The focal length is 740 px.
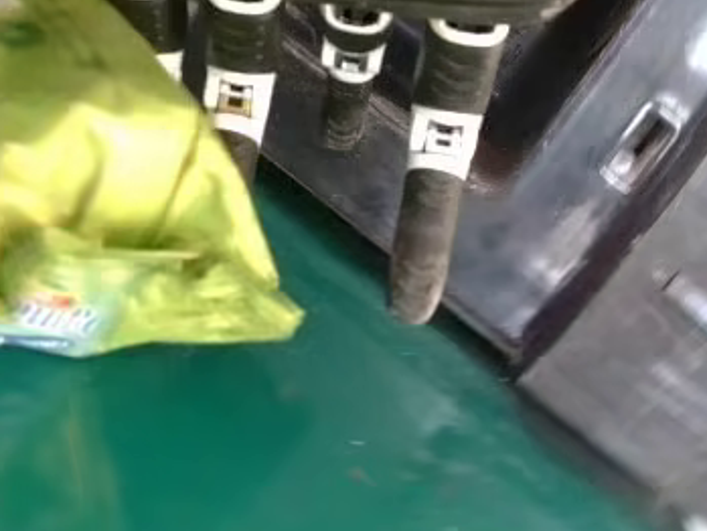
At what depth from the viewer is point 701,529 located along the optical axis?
0.763 feet

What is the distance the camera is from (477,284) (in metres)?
0.24

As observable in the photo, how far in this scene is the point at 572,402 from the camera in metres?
0.21

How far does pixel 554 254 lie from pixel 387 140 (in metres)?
0.07

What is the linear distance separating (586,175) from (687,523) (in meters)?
0.12

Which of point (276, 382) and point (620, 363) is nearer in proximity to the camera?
point (276, 382)

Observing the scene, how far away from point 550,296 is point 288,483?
0.13 meters

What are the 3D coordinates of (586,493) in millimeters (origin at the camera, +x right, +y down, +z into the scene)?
(72, 71, 219)

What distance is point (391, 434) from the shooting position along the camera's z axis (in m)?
0.17

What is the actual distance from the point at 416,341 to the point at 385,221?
4.1 centimetres

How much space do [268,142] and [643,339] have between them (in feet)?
0.46

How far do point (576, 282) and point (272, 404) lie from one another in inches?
4.70

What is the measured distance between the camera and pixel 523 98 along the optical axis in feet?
0.78

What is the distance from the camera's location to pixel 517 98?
24.0 centimetres

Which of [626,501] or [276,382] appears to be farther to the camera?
[626,501]

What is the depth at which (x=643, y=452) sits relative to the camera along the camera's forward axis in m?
0.21

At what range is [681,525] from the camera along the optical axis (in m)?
0.23

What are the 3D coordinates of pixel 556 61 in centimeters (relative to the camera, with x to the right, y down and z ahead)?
(6.8, -6.5, 23.4)

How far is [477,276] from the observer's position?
243 mm

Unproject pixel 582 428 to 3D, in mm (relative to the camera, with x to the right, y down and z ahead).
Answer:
(68, 50, 214)
